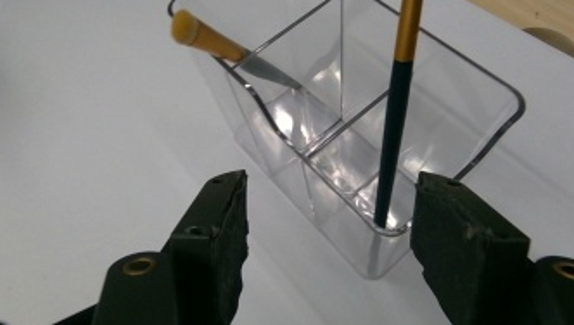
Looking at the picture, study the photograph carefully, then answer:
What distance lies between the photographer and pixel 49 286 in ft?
0.72

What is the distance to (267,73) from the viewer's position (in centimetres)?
15.9

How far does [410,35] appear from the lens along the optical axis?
0.401 feet

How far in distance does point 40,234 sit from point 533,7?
392 millimetres

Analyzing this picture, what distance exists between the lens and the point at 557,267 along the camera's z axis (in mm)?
65

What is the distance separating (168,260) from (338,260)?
14.7 cm

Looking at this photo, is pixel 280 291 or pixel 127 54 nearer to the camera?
pixel 280 291

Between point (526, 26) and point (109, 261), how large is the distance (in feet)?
1.11

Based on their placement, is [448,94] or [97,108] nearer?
[448,94]

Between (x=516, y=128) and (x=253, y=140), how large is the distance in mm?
158

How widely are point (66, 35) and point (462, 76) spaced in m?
0.32

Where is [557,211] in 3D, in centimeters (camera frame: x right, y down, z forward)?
(14.7, 2.7, 19.9)

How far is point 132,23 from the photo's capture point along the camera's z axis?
312mm

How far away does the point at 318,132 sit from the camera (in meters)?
0.24

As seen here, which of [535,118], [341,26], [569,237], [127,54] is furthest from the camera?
[127,54]

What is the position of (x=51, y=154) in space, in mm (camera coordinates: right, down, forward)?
(-165, -5, 264)

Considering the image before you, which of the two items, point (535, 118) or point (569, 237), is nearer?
point (569, 237)

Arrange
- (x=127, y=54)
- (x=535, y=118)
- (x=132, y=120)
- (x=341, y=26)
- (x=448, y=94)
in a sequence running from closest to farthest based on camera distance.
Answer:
(x=448, y=94) < (x=341, y=26) < (x=535, y=118) < (x=132, y=120) < (x=127, y=54)

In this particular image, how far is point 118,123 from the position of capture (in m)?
0.27

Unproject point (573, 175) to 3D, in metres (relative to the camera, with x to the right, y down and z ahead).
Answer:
(0.161, 0.007, 0.207)

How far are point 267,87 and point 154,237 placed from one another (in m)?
0.12

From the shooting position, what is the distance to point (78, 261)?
0.738ft

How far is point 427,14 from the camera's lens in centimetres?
27.3
